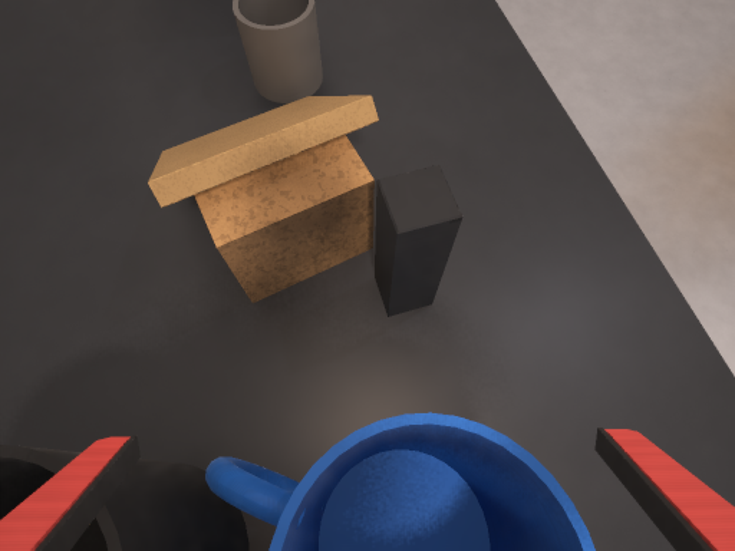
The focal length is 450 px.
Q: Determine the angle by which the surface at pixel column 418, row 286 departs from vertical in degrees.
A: 0 degrees.
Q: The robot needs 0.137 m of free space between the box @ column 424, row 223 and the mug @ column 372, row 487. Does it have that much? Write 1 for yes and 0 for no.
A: 0
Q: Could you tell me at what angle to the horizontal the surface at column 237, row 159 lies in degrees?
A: 49 degrees.
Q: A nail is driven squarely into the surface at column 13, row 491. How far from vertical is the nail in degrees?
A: 90 degrees.
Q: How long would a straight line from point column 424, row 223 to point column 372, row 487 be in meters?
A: 0.129 m.
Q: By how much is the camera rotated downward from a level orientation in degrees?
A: 65 degrees.
